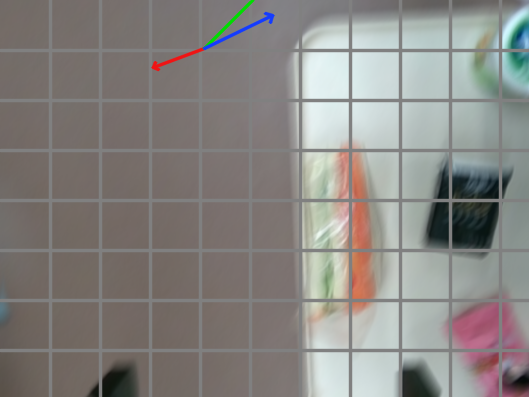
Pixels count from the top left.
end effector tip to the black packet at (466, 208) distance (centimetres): 26.2
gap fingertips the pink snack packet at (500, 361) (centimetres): 30.3
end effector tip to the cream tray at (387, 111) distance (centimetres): 27.9
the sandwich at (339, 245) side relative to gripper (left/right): right
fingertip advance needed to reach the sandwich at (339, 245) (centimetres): 22.1
